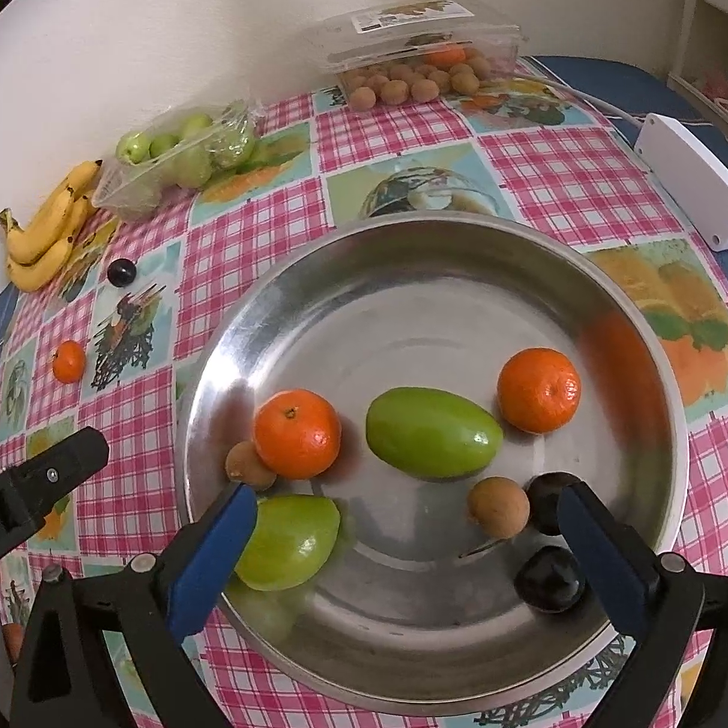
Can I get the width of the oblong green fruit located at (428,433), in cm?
Somewhere near 3.6 centimeters.
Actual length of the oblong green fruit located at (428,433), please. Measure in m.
Looks like 0.056 meters.
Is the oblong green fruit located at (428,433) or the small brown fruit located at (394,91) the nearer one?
The oblong green fruit sits closer.
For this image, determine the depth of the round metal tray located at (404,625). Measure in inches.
Looks like 5.6 inches.
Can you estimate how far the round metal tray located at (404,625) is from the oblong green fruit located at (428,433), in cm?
Straight line: 9.3 centimeters.
